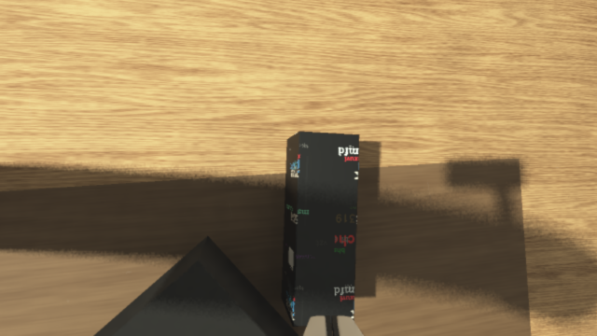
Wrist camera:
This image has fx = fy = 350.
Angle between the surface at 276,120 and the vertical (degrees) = 90 deg
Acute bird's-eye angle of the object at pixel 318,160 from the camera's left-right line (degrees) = 88 deg
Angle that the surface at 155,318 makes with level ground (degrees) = 0 deg
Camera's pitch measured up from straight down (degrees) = 11 deg
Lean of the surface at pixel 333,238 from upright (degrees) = 90 deg
